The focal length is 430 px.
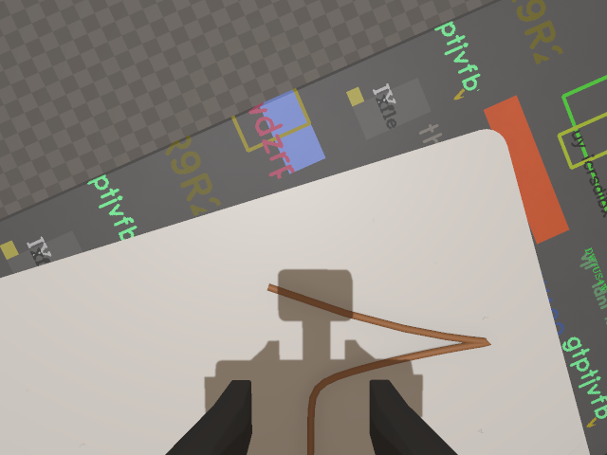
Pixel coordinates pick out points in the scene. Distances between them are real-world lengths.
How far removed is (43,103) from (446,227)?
974 mm

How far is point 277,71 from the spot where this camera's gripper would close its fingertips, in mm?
902

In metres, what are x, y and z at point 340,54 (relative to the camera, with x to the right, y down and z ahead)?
(0.080, -0.380, 0.938)

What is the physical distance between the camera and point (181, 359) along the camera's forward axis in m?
0.245

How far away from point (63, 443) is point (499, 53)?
13.09 inches

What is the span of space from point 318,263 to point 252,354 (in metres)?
0.064

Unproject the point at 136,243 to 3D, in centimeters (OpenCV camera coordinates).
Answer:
(-9.4, 0.9, 23.9)

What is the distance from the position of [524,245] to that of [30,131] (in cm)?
101.3

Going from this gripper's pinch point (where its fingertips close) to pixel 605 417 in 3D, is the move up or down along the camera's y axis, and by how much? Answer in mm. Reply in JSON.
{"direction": "down", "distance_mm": 60}

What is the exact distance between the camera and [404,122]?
0.240 m

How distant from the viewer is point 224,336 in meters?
0.245

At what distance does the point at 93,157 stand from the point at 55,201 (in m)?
0.782

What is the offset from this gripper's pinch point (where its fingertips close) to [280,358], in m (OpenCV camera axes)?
(-0.016, 0.022, 0.119)

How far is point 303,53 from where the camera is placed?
3.069 feet

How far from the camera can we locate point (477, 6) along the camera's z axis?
0.941 m

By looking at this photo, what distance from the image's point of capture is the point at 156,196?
23.8 cm

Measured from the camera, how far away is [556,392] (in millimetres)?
254

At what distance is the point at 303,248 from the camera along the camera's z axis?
24.3 cm

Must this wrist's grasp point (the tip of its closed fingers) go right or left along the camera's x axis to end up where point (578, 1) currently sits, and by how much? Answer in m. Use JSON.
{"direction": "right", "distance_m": 0.151}

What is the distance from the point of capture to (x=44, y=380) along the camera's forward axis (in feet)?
0.797

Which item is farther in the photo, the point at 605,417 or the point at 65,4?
the point at 65,4

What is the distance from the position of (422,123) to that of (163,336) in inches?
7.47

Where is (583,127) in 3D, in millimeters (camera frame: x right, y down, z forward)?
(160, -57, 244)
